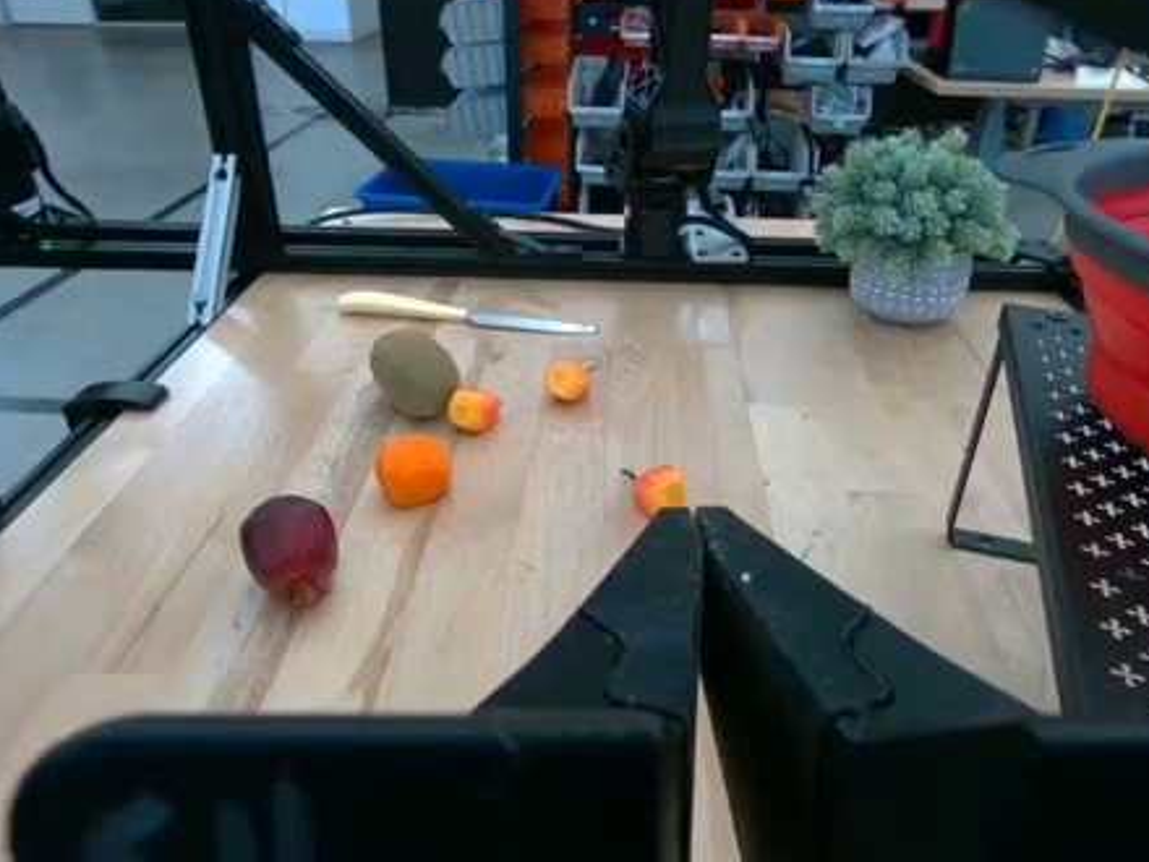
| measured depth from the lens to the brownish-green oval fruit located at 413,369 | 54.4 centimeters |
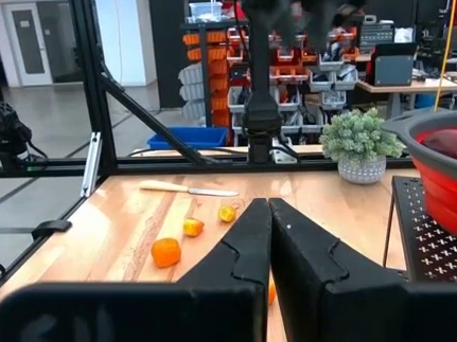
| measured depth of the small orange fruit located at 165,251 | 48.1 centimeters |
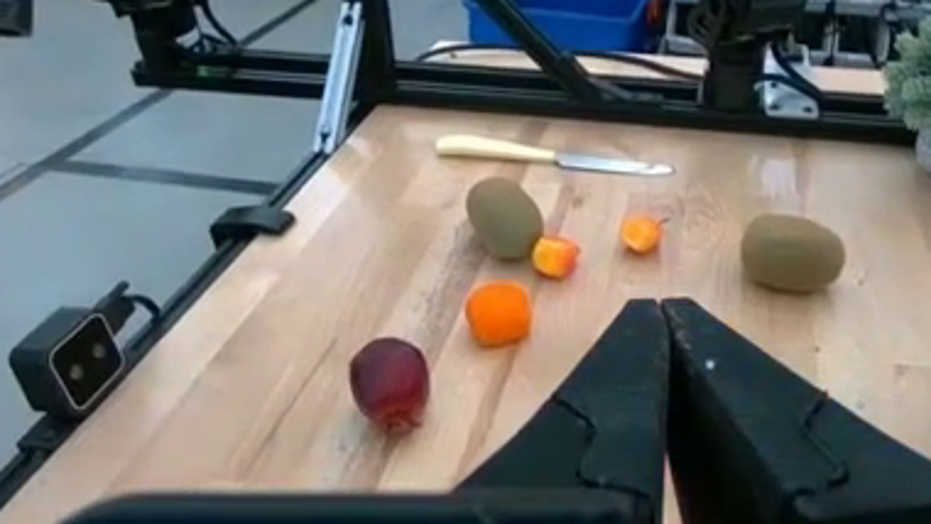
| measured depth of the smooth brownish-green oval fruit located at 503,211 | 57.6 centimeters |
